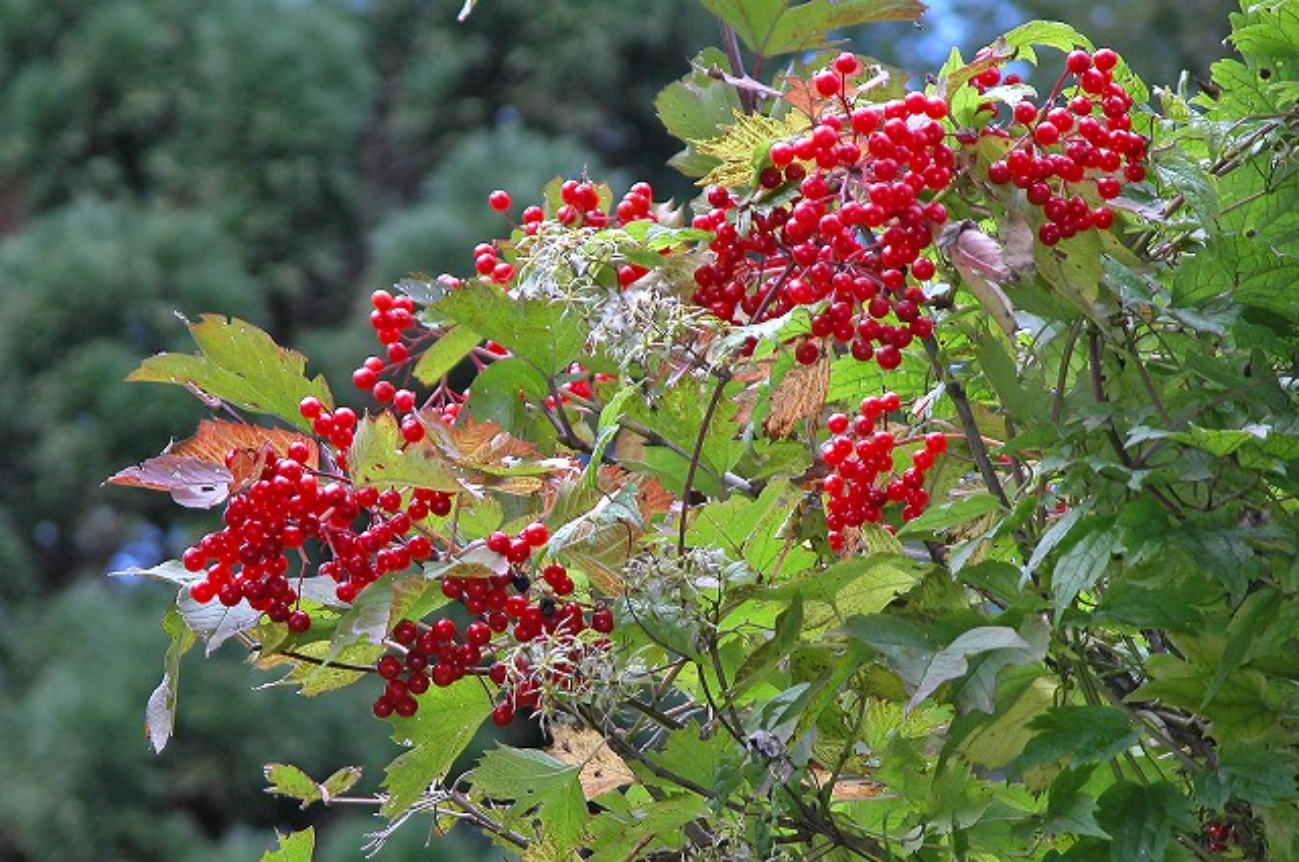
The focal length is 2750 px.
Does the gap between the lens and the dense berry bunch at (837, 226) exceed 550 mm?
Yes

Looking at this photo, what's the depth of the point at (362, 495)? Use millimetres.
1002 mm

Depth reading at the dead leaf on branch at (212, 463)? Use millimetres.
1030 mm

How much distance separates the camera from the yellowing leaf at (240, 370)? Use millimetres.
1034 mm

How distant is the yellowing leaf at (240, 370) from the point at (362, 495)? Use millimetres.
75 mm

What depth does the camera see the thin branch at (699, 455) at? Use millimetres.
1010 mm

